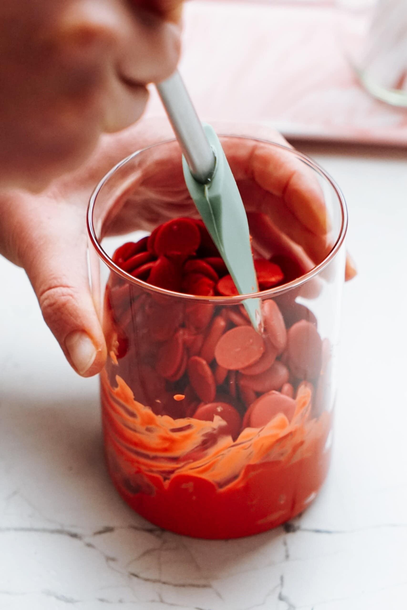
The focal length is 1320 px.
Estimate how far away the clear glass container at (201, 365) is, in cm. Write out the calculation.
Opposite edges: (222, 135), (222, 538)
Actual size ≈ 15.5 cm
Size in pixels = 538 - 135 = 403 px
Depth = focal length * actual size / size in pixels = 1320 * 15.5 / 403 = 50.8 cm
